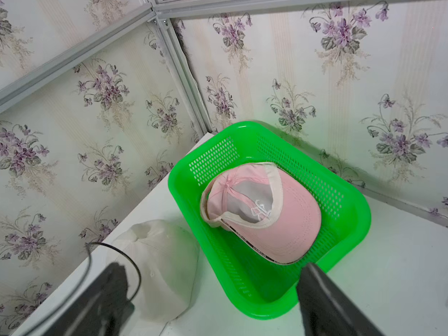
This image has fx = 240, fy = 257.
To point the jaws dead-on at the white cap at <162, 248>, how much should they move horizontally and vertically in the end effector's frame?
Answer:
0.083 meters left and 0.280 meters down.
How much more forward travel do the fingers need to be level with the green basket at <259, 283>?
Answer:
About 0.225 meters.
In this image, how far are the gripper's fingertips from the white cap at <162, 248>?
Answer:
About 0.383 meters.
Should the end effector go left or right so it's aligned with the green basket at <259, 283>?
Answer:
Right.
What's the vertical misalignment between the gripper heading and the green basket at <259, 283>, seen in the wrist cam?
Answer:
0.335 meters down.
